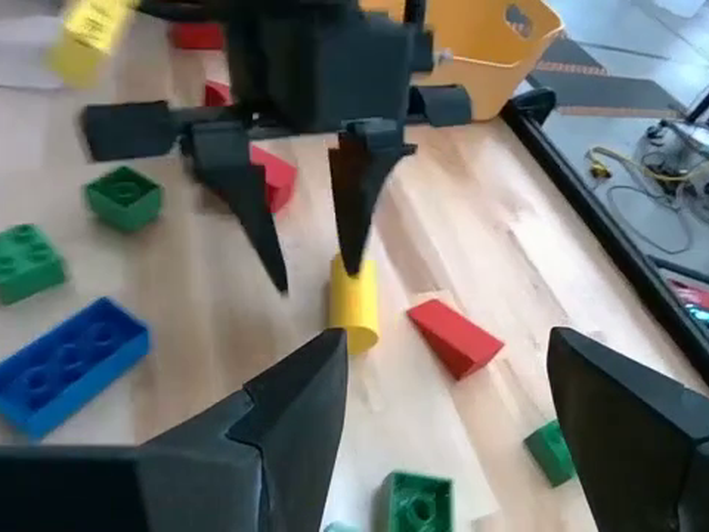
A straight line from the blue block @ <37, 386> to the green block @ <18, 260> would be 0.075 metres long.
Comparing the blue block @ <37, 386> with the green block @ <18, 260>, the nearer to the camera is the blue block.
The true width of the blue block @ <37, 386> is 0.036 metres.
The camera is separated from the yellow plastic cylinder @ <353, 290> by 0.293 metres.
